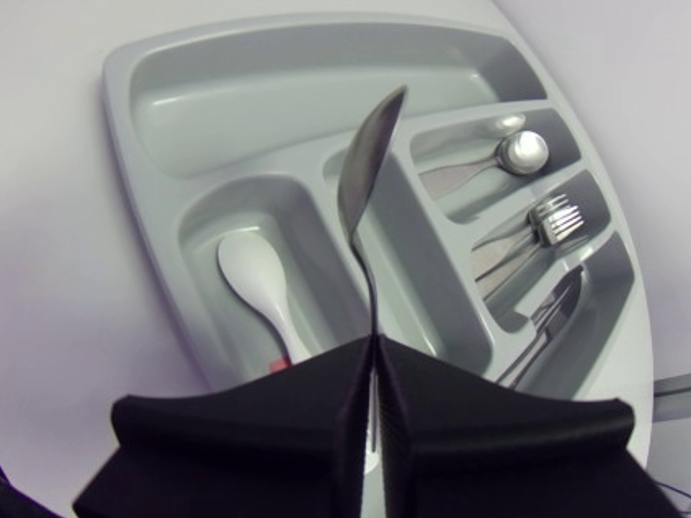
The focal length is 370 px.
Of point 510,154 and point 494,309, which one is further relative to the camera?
point 510,154

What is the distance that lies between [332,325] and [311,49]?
161 mm

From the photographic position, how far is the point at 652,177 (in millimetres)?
458

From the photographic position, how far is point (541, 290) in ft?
0.79

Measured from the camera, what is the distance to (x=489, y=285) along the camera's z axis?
0.24m

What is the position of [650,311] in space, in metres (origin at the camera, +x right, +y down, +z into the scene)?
(0.605, 0.112, 0.552)

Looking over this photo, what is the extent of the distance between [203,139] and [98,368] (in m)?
0.12

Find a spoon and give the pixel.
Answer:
(365, 175)

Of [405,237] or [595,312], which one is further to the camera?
[595,312]

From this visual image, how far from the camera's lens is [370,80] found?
251mm

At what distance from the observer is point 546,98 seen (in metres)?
0.29

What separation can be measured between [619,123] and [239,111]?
0.60 m

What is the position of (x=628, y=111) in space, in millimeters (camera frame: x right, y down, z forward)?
(457, -241, 442)

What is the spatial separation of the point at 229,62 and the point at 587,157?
0.32m

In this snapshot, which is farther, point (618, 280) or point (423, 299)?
point (618, 280)

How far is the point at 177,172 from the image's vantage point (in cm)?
16.4

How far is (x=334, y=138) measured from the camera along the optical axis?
0.534ft

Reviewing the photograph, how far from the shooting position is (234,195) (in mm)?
146
